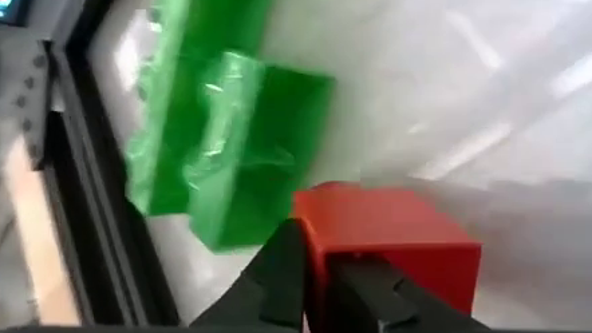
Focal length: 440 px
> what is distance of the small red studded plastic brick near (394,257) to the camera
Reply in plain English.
83mm.
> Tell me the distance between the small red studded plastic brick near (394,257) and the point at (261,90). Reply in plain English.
approx 60mm
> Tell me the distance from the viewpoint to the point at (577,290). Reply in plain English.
I'd say 99mm.
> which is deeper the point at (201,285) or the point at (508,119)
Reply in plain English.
The point at (201,285) is the more distant one.
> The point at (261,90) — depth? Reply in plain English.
The camera is 120mm from the point at (261,90).
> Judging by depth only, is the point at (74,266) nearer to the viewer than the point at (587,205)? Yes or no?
No
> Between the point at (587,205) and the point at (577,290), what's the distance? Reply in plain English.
19mm
